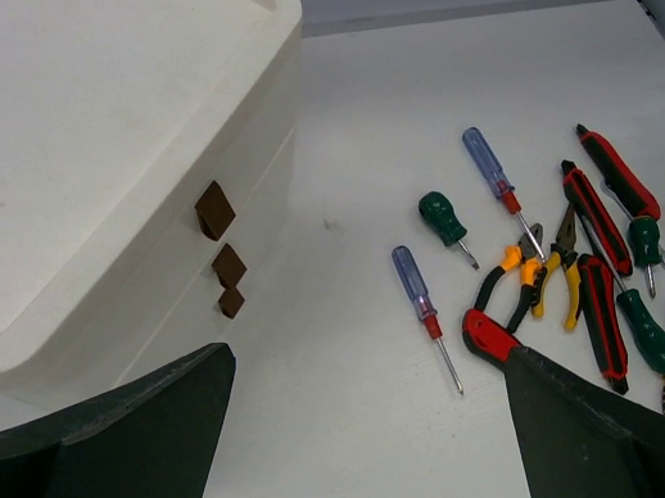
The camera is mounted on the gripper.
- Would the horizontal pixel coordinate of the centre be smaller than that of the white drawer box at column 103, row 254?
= no
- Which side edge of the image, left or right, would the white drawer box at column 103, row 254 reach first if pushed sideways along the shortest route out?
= left
